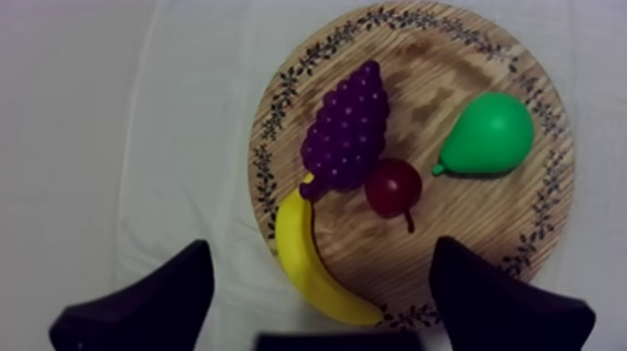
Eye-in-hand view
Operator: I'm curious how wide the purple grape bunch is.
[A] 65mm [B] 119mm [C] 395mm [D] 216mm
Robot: [A]
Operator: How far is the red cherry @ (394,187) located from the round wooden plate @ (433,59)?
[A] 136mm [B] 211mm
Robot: [A]
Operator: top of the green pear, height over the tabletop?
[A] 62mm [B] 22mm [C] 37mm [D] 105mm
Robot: [A]
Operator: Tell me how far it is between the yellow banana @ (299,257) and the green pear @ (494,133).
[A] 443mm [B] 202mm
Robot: [B]
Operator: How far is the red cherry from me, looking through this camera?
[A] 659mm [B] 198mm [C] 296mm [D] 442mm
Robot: [C]
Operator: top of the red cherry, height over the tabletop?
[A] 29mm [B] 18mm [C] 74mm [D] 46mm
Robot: [D]
